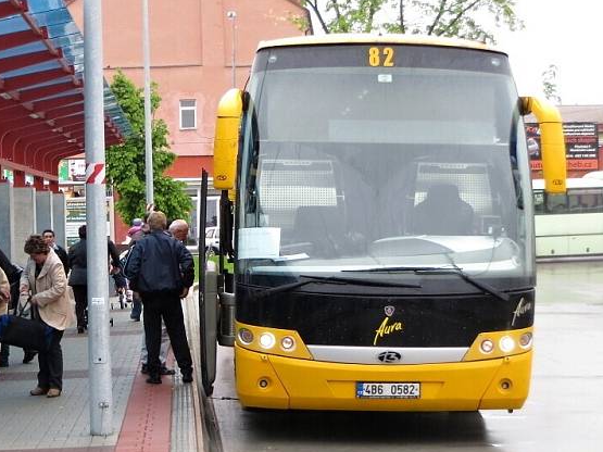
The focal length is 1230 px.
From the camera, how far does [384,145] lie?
1065 centimetres

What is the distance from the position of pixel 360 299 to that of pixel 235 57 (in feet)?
160

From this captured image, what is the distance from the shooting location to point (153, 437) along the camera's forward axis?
32.2 ft

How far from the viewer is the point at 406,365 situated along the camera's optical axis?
10.0 metres

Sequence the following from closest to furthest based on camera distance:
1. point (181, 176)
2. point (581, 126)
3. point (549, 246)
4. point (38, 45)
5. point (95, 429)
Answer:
point (95, 429) → point (38, 45) → point (549, 246) → point (181, 176) → point (581, 126)

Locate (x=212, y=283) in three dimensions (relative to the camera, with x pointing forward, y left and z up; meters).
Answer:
(11.85, 0.86, -0.55)

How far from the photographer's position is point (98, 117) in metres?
10.1

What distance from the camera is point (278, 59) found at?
10895mm

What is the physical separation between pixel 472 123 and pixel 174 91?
159 ft

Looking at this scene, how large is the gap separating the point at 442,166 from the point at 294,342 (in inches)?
79.0

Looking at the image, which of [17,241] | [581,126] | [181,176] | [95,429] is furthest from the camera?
[581,126]

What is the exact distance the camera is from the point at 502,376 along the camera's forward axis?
1015 centimetres

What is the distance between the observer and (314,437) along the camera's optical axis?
1093cm

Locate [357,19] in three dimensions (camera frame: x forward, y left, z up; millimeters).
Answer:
(33520, -1543, 5653)

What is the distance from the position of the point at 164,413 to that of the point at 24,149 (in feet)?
40.3

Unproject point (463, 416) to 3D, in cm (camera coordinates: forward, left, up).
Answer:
(1217, -159, -187)

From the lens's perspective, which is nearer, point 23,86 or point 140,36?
point 23,86

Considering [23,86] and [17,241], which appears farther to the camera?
[17,241]

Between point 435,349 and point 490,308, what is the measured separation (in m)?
0.57

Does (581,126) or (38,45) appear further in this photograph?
(581,126)

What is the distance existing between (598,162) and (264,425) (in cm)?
6479

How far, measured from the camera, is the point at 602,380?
48.0ft

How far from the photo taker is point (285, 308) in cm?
1012
